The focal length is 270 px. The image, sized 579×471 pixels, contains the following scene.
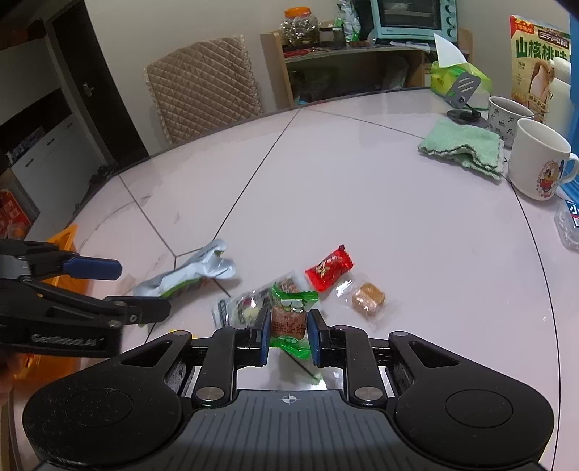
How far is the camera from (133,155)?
2617 mm

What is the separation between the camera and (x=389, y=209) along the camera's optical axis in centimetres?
27.8

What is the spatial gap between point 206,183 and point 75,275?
0.831 feet

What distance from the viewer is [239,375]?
19.4cm

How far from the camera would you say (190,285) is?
9.63 inches

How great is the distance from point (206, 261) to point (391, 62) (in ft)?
4.195

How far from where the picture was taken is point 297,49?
83.7cm

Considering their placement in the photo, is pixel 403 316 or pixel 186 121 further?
pixel 186 121

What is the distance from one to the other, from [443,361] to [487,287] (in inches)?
7.17

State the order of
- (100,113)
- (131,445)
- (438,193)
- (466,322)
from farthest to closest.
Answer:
1. (100,113)
2. (438,193)
3. (466,322)
4. (131,445)

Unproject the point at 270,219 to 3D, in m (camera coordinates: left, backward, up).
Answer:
(0.021, -0.304, 0.034)

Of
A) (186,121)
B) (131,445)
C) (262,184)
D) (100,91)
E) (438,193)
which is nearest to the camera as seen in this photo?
(131,445)

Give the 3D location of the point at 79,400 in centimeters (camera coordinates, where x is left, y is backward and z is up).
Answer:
(5.0, -4.2, -3.6)

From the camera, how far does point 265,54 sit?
1.037m

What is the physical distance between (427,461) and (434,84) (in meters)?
0.697

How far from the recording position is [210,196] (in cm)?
36.1

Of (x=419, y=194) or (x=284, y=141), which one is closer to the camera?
(x=419, y=194)

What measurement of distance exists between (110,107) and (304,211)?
3105mm

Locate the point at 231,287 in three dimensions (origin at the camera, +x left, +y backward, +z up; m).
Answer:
(0.056, -0.253, -0.036)

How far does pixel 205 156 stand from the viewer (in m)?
0.452

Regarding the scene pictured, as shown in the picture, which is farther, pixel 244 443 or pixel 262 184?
pixel 262 184

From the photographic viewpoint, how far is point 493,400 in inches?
1.71

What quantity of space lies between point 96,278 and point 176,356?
0.600 ft
